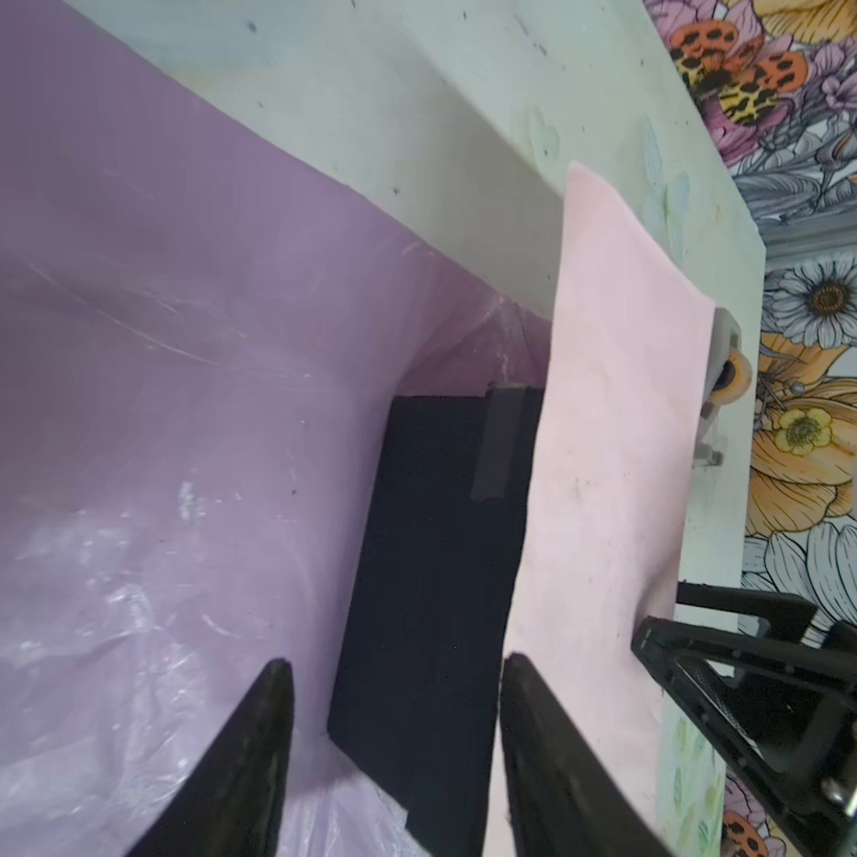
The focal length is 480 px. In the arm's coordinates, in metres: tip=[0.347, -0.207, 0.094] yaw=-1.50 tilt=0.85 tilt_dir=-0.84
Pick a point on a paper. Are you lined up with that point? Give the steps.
Paper: pixel (633, 316)
Where the gripper would land if it went straight down: (219, 582)
Gap right in the picture ~ 0.118 m
Gap up in the picture ~ 0.084 m
Picture right, in the arm's axes = (cos(yaw), sin(yaw)) = (cos(-1.50), sin(-1.50)) = (0.071, -0.997)
Picture up, in the arm's axes = (-sin(yaw), cos(yaw)) = (0.997, 0.071)
Move = gap right * picture right + gap up * picture up = 0.118 * (0.071, -0.997) + 0.084 * (0.997, 0.071) = (0.092, -0.112) m
Target = tip + move = (0.347, -0.207) + (0.092, -0.112) = (0.439, -0.319) m
Distance to move = sqrt(0.092**2 + (-0.112)**2) = 0.145 m
Lined up (within 0.02 m)? 0.145 >= 0.02, so no
